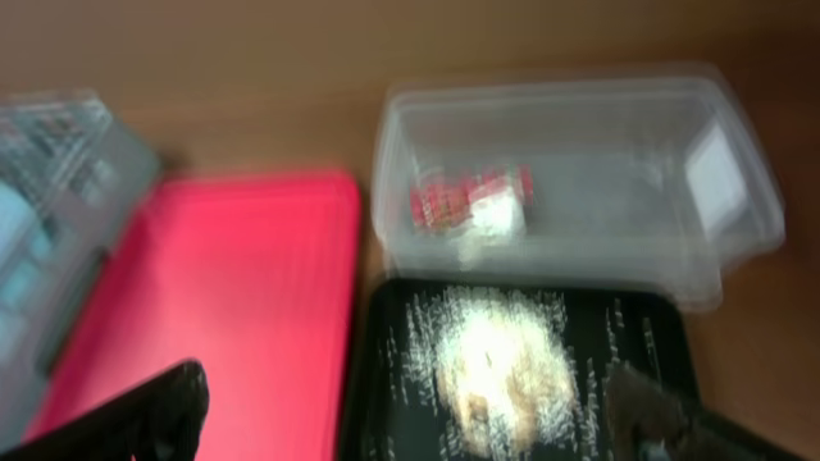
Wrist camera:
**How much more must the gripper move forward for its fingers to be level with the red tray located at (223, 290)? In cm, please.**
31.5 cm

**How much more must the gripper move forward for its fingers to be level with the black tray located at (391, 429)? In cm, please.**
18.1 cm

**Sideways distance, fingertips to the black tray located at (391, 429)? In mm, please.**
left 14 mm

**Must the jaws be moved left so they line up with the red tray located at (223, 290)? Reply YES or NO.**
YES

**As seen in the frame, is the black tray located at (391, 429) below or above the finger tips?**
below

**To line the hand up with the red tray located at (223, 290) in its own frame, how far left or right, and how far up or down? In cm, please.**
left 20.4 cm, down 17.9 cm

